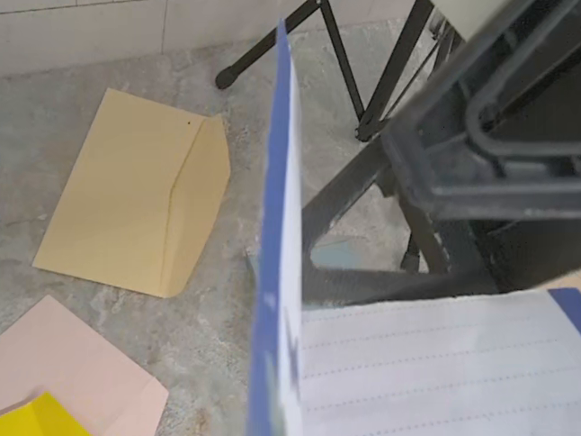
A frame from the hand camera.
<question>Printing this photo line by line beginning at the top, would the pink envelope at pixel (30, 375) start printing later than the tan envelope at pixel (133, 195)?</question>
<answer>Yes.</answer>
<question>If you counted objects on each side of the photo's vertical midline, which side's count, left or right, would leave out the tan envelope at pixel (133, 195)?</question>
<answer>Right.</answer>
<question>To pass between the pink envelope at pixel (30, 375) and the tan envelope at pixel (133, 195) without going around either, which side of the tan envelope at pixel (133, 195) should the fingers skim past, right or left?</question>
<answer>Left.</answer>
